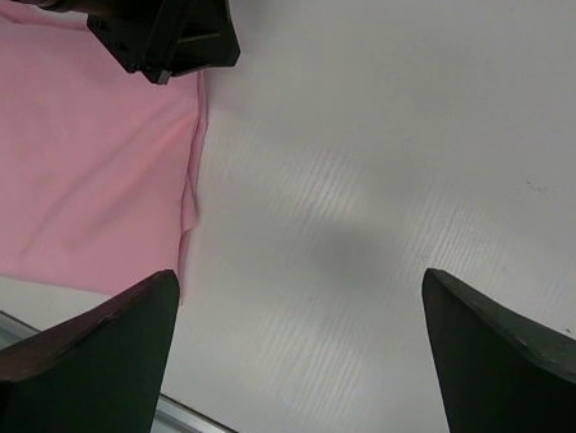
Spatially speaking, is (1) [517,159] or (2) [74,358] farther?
(1) [517,159]

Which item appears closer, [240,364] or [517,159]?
[517,159]

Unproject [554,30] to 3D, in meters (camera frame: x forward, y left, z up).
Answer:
(0.354, -0.194, 0.135)

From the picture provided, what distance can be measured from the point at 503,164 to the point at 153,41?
255mm

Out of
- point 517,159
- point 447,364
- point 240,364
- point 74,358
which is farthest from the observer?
point 240,364

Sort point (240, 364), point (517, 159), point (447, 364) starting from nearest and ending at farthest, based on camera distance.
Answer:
point (447, 364)
point (517, 159)
point (240, 364)

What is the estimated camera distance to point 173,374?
1.327ft

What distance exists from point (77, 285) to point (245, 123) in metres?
0.193

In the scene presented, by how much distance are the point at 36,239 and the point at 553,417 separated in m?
0.429

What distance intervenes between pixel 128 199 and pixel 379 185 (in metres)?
0.200

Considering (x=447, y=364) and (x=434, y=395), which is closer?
(x=447, y=364)

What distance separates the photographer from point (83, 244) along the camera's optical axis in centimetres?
41.3

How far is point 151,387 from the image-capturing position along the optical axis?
12.5cm

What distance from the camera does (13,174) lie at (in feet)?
1.385

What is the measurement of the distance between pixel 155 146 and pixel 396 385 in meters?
0.265

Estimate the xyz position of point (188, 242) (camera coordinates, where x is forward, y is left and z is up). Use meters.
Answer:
(0.400, 0.079, -0.020)

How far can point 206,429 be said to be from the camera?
400mm

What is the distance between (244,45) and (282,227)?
5.74 inches

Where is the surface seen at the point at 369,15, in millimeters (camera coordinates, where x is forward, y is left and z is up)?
(375, -62, 152)

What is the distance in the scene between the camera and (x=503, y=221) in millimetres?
361

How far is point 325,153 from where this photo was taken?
0.382 m

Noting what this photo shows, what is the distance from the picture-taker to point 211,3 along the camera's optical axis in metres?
0.287

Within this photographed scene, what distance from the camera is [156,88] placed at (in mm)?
397
